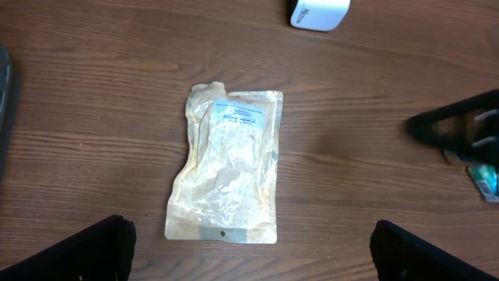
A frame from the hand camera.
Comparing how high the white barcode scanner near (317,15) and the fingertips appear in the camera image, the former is higher.
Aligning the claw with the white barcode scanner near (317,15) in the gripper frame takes 11.0 centimeters to the right and 7.6 centimeters up.
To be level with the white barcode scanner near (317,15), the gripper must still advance 39.5 centimeters.
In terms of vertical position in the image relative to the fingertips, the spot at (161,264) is further down.
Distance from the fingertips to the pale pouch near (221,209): 26.0 centimeters.
